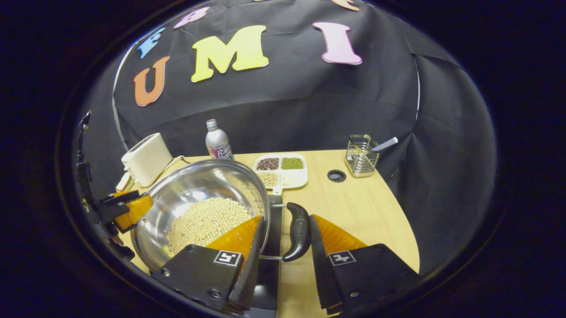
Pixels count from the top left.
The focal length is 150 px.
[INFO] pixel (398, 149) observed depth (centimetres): 58.0
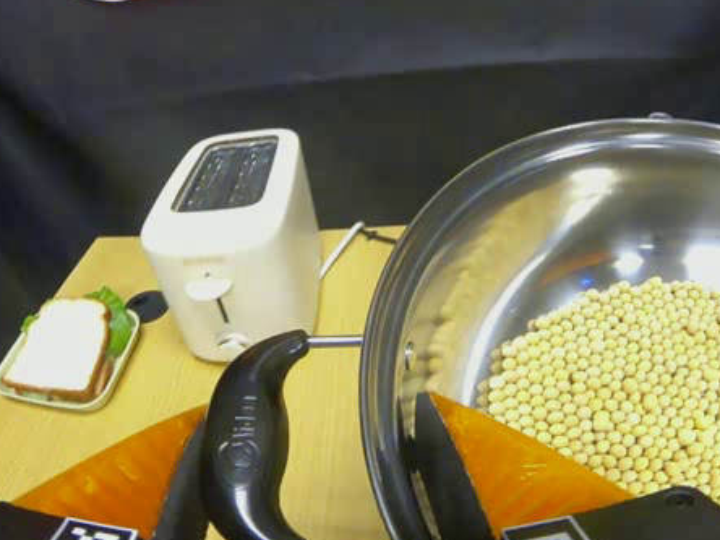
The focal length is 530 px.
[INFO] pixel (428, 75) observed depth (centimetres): 59.6
